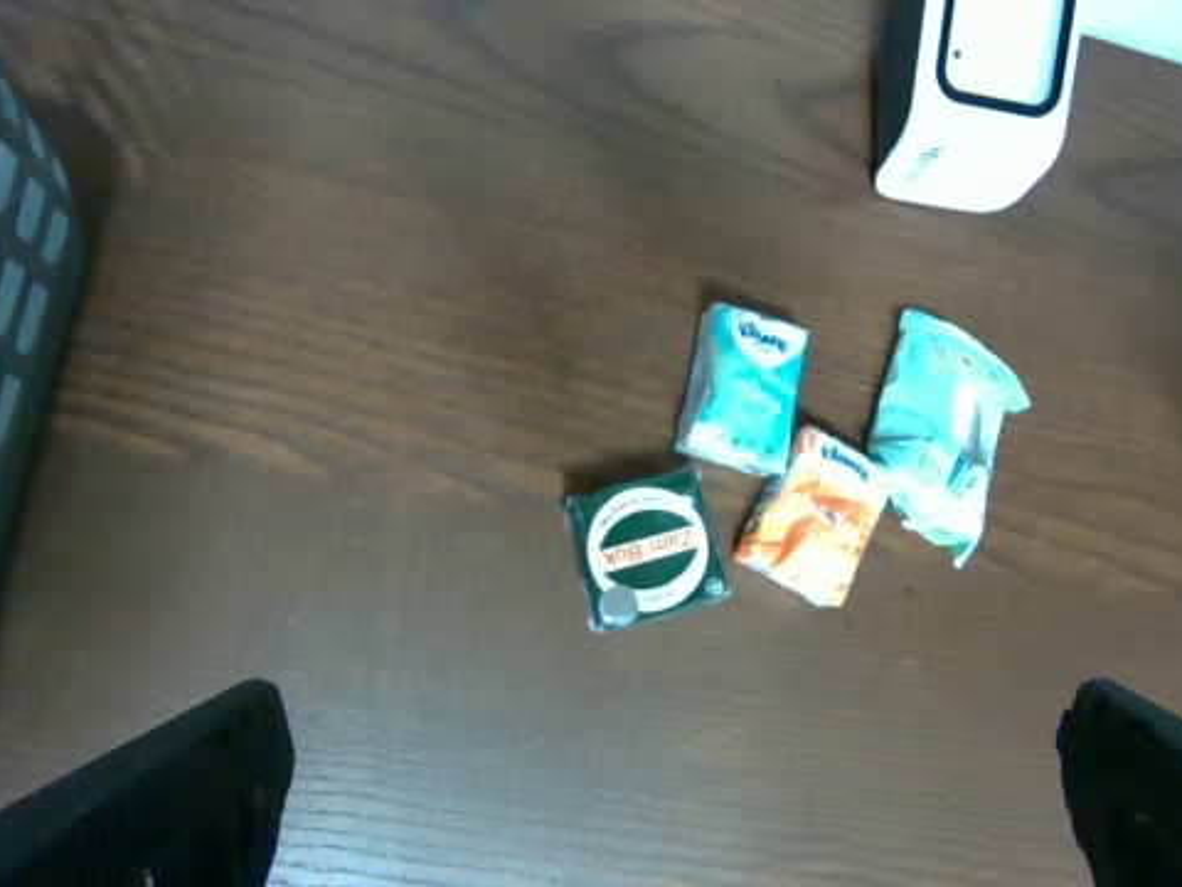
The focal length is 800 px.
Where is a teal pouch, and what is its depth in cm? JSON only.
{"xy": [742, 397], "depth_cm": 37.6}
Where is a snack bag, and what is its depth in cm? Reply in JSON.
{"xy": [818, 508], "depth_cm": 37.9}
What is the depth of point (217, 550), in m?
0.345
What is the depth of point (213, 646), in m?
0.337
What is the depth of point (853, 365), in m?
0.432
